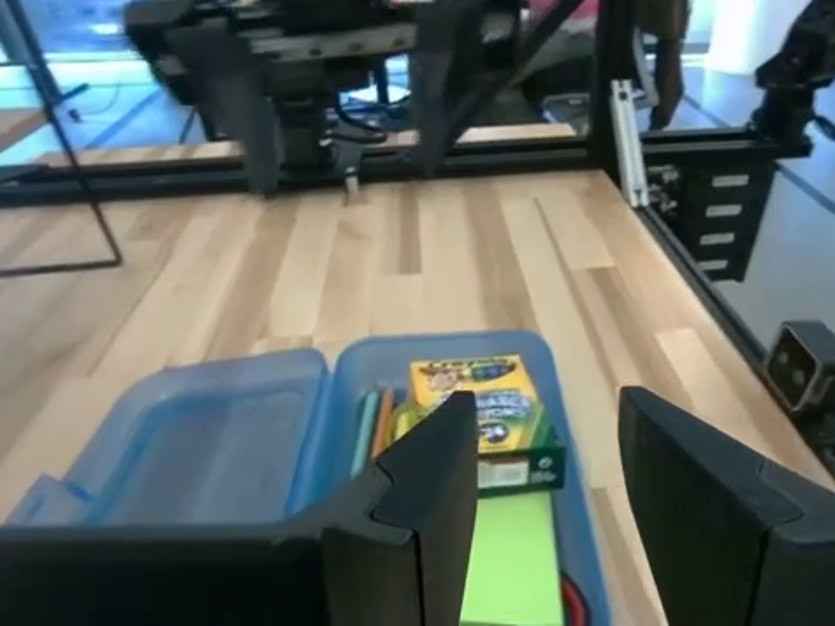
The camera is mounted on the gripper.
From the end effector fingertips to the orange pencil at (385,412) it is 278 mm.
